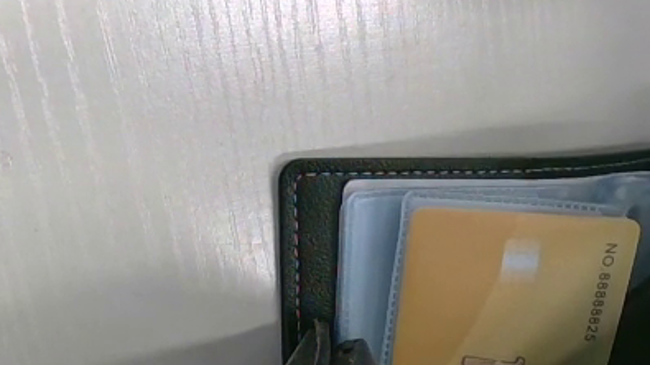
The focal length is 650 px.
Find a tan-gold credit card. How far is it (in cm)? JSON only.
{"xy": [510, 296], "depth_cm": 14.6}
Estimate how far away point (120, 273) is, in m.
0.13
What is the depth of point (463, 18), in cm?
15.0
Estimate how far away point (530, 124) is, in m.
0.17
